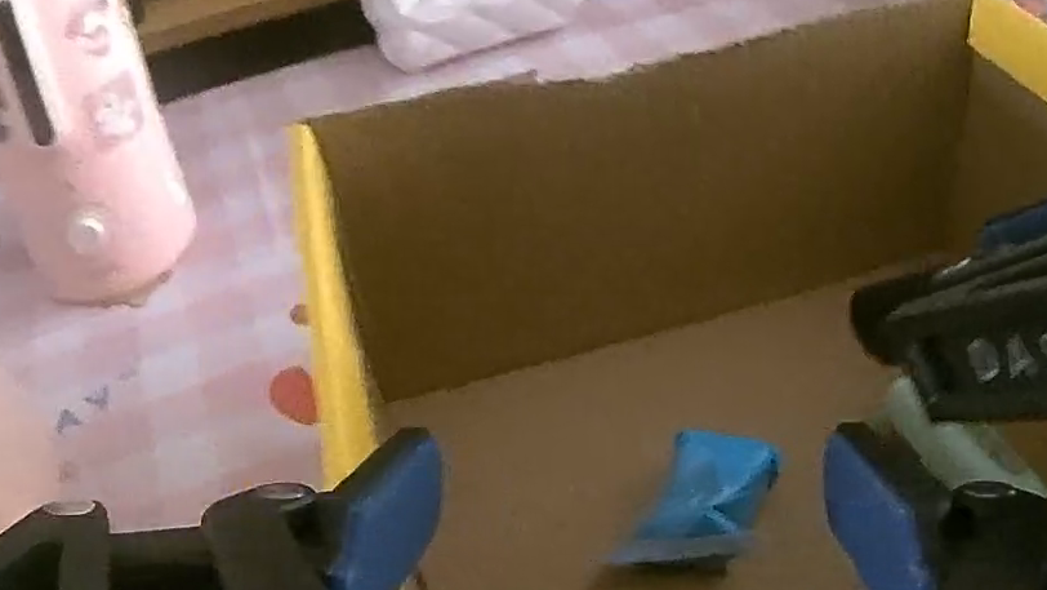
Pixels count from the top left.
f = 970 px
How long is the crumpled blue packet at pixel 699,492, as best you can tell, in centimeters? 4.6 cm.
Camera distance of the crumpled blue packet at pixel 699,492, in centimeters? 26.7 cm.
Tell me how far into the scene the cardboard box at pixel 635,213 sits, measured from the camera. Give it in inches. 12.6 in.
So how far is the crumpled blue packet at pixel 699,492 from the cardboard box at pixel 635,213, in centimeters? 9.7 cm.
